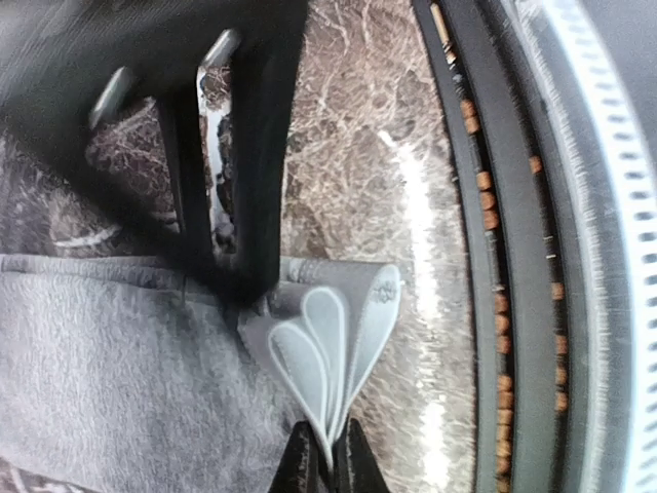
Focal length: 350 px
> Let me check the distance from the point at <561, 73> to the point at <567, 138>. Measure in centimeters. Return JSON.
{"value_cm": 4.3}
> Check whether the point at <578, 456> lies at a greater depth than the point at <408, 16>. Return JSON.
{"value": false}
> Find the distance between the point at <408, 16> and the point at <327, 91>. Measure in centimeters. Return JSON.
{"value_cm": 6.7}
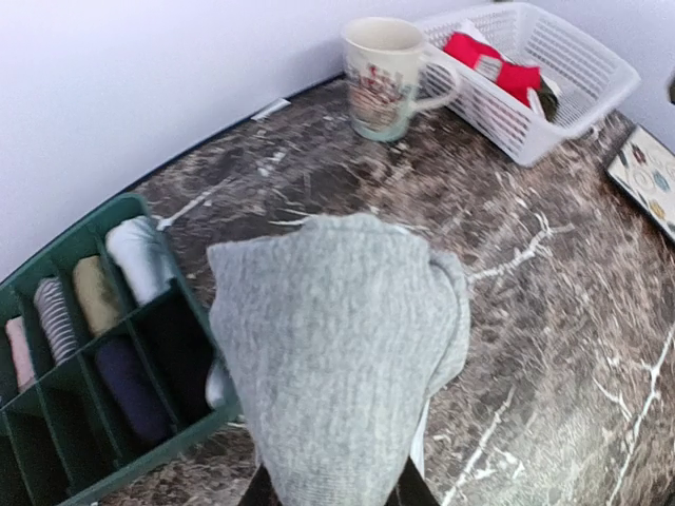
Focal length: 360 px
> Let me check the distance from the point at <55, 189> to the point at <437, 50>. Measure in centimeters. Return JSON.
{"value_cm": 50.9}
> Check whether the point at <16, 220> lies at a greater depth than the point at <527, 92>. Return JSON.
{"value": false}
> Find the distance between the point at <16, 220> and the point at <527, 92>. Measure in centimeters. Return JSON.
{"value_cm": 75.9}
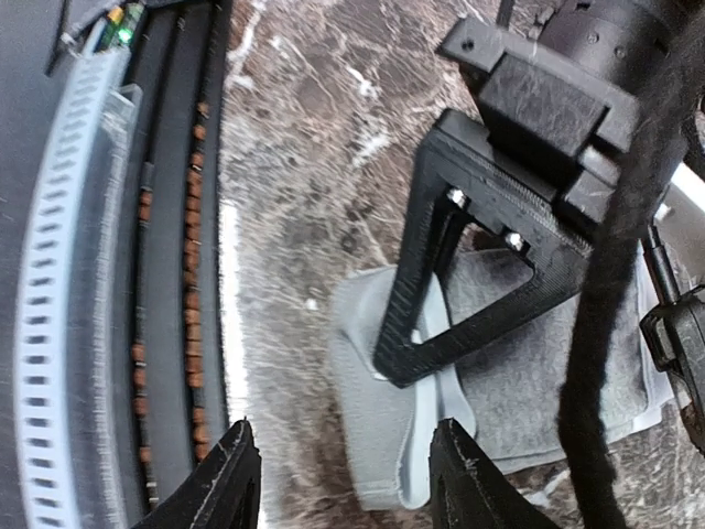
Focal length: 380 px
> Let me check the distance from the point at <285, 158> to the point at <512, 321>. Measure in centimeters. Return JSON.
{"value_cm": 14.1}
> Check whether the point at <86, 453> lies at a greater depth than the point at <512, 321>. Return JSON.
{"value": true}
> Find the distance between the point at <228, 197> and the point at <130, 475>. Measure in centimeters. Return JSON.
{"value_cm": 14.5}
